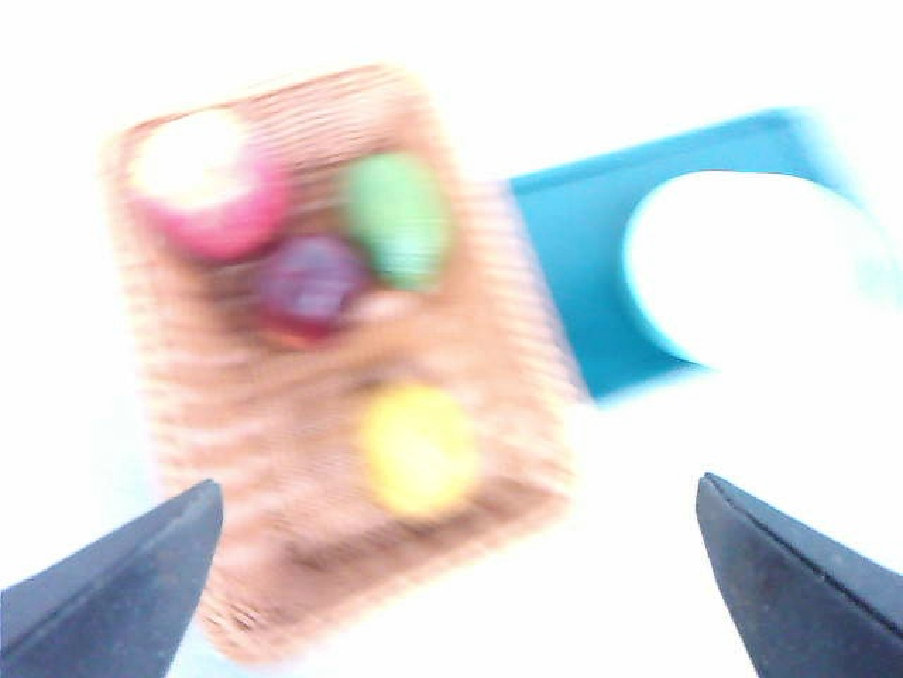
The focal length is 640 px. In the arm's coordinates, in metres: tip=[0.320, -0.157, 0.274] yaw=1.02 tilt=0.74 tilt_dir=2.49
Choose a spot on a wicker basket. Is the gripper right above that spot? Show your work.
Wicker basket: at (256, 415)
Where the gripper would land: (428, 553)
Offset right in the image ~ -0.097 m
Offset up in the image ~ 0.075 m
Image right, in the arm's axes = (cos(yaw), sin(yaw)) = (cos(1.02), sin(1.02)) = (0.523, 0.852)
Image up, in the arm's axes = (-sin(yaw), cos(yaw)) = (-0.852, 0.523)
Move = offset right * image right + offset up * image up = -0.097 * (0.523, 0.852) + 0.075 * (-0.852, 0.523) = (-0.115, -0.043) m
Goal = tip + move = (0.320, -0.157) + (-0.115, -0.043) = (0.205, -0.200) m
Distance to move = sqrt((-0.115)**2 + (-0.043)**2) = 0.123 m
Lined up (within 0.02 m)? 0.123 >= 0.02, so no
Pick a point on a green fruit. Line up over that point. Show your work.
Green fruit: at (397, 211)
Where the gripper would land: (428, 553)
Offset right in the image ~ -0.020 m
Offset up in the image ~ 0.174 m
Image right, in the arm's axes = (cos(yaw), sin(yaw)) = (cos(1.02), sin(1.02)) = (0.523, 0.852)
Image up, in the arm's axes = (-sin(yaw), cos(yaw)) = (-0.852, 0.523)
Move = offset right * image right + offset up * image up = -0.020 * (0.523, 0.852) + 0.174 * (-0.852, 0.523) = (-0.159, 0.074) m
Goal = tip + move = (0.320, -0.157) + (-0.159, 0.074) = (0.161, -0.083) m
Distance to move = sqrt((-0.159)**2 + 0.074**2) = 0.175 m
Lined up before moving (within 0.02 m)? 0.175 >= 0.02, so no
